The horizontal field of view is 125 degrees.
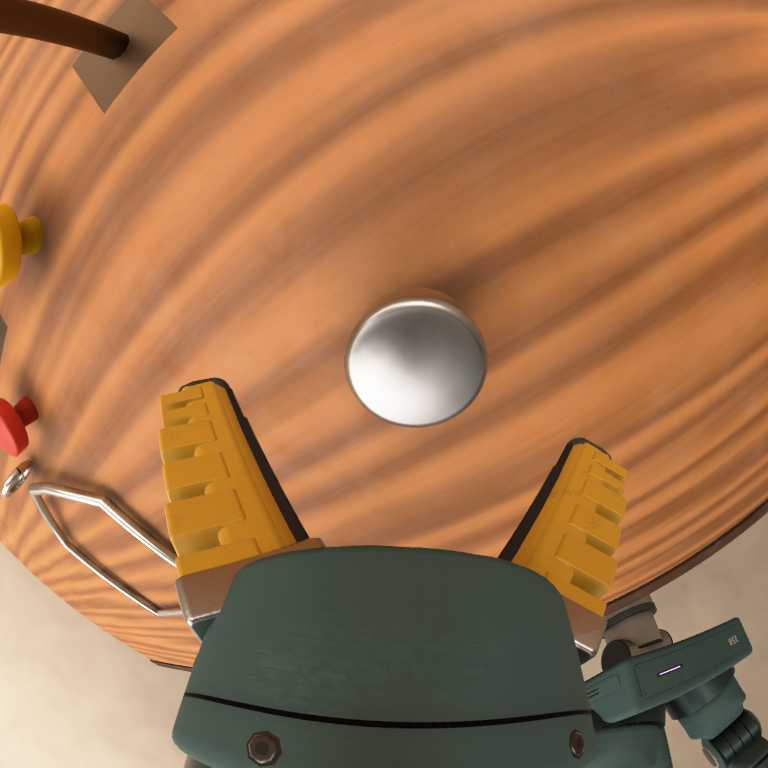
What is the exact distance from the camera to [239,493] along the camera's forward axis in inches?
2.62

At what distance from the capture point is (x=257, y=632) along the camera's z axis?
3.4 centimetres

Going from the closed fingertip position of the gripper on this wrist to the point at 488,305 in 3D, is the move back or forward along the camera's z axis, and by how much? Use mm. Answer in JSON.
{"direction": "forward", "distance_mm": 60}

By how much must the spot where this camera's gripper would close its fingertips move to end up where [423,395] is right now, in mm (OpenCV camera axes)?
(11, -17, 30)

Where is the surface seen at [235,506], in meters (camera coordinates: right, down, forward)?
(-0.029, 0.024, 0.063)

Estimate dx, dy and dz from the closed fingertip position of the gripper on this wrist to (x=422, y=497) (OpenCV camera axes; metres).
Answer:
(0.023, 0.060, 0.128)

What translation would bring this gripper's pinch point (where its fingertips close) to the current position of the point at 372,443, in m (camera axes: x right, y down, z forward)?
(-0.012, 0.016, 0.107)

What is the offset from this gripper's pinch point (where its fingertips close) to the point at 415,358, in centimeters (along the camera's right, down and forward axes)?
(0.7, -3.2, 2.3)

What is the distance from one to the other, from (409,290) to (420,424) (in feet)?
0.19

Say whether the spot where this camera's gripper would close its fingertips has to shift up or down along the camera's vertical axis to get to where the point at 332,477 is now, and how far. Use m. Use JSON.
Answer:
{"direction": "down", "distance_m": 0.044}

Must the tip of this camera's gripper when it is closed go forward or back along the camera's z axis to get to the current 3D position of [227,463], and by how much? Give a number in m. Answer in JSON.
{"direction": "back", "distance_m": 0.043}

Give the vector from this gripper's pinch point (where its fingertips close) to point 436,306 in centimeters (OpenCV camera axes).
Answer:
(1.5, -5.1, 1.3)

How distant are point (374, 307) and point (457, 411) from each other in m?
0.06

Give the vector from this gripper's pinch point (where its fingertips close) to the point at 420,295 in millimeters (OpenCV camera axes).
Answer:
(9, -55, 15)

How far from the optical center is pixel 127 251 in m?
0.17

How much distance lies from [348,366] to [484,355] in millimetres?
55

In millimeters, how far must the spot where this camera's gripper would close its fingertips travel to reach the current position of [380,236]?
105

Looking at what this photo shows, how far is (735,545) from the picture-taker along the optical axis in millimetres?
1477

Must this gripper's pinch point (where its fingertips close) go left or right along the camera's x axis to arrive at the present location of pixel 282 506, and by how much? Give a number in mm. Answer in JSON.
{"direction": "left", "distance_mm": 26}

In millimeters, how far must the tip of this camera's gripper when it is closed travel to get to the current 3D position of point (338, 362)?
93
